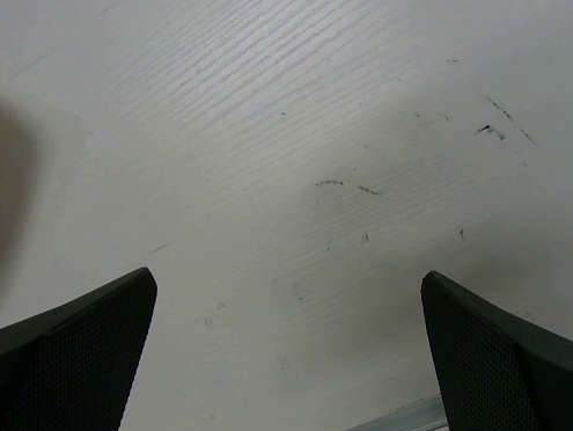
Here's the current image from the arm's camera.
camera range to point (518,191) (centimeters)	22.5
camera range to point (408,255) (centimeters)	24.5
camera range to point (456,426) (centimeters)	11.2
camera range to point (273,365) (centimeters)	27.8
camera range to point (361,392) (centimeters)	26.8
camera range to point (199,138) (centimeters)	26.0
